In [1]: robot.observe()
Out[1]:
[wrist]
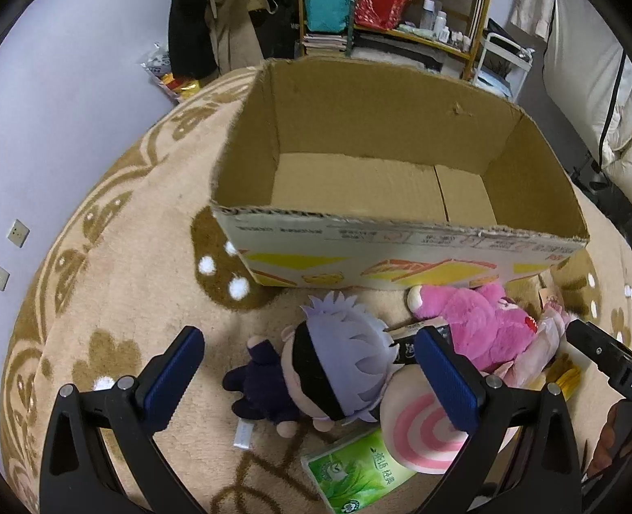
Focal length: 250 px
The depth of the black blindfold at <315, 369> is 12.9 cm.
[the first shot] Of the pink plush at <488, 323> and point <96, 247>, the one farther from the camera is point <96, 247>.
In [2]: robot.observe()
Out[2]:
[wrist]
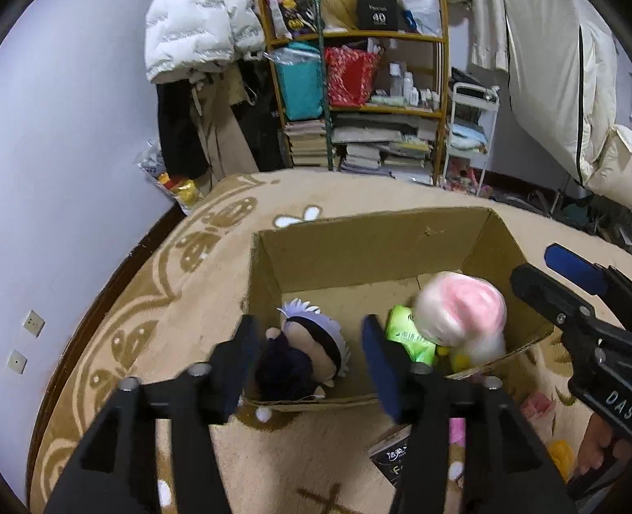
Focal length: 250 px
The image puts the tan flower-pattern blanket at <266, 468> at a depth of 17.5 cm.
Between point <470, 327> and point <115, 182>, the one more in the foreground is point <470, 327>.
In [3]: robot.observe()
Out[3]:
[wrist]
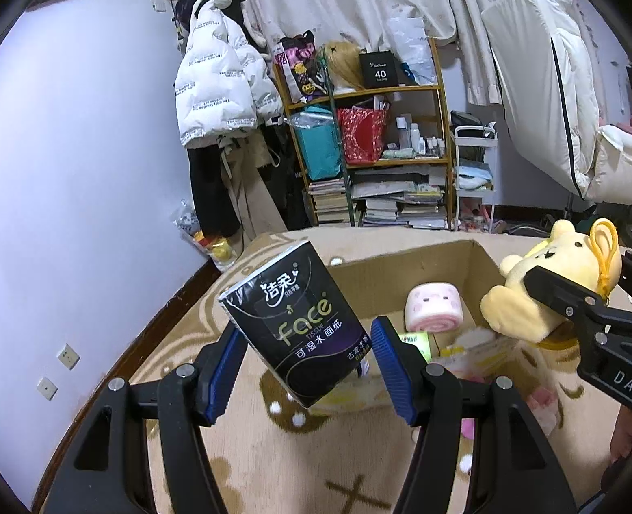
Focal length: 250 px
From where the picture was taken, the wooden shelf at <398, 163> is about 99.5 cm away.
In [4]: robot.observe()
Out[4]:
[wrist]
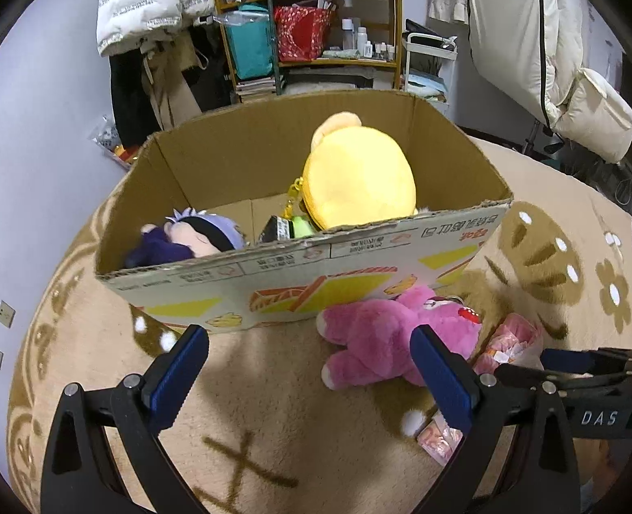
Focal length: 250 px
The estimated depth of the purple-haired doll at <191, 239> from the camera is 16.2 cm.
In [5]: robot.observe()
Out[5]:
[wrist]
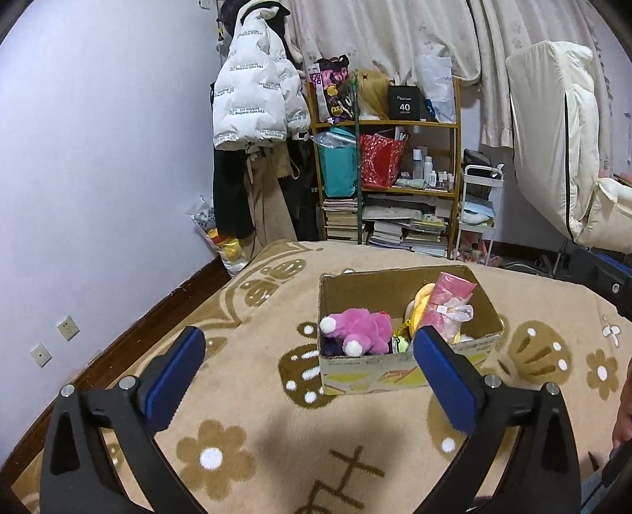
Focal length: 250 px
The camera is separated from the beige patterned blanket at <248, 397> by 32.3 cm.
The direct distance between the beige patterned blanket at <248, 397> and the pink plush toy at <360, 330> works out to 20.0 cm.
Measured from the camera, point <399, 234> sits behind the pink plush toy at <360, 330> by 95.1 cm.
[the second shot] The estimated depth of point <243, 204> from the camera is 47.1 cm.
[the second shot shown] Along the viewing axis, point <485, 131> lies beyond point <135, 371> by 71.8 cm.
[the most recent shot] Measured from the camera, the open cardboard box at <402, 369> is 27.4 cm away.
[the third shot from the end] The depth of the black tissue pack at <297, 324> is 10.1 cm.
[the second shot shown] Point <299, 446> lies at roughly 19.2 cm from the camera.
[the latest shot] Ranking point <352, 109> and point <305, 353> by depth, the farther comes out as point <352, 109>.
